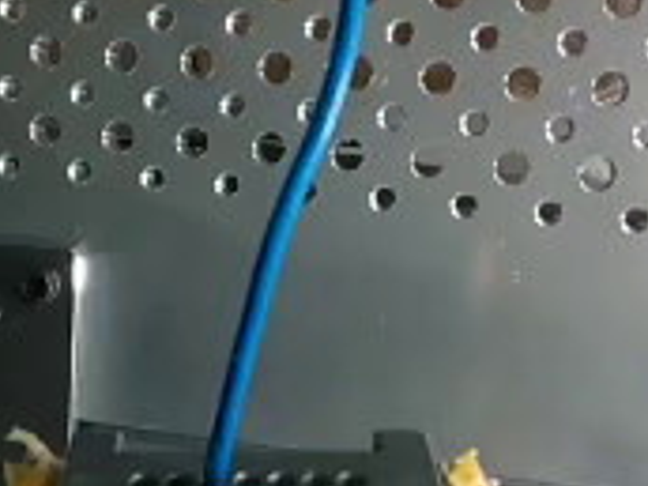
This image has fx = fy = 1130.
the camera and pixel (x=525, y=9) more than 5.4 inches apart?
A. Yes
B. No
A
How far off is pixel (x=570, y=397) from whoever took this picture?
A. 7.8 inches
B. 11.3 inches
B
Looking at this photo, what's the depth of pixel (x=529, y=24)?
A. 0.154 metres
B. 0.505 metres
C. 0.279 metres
C
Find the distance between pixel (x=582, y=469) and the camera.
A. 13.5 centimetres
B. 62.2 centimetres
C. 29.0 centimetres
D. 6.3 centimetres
C
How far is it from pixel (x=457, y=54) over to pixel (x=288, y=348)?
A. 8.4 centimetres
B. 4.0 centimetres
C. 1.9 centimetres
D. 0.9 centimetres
A
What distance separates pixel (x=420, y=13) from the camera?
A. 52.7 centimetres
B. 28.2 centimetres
B
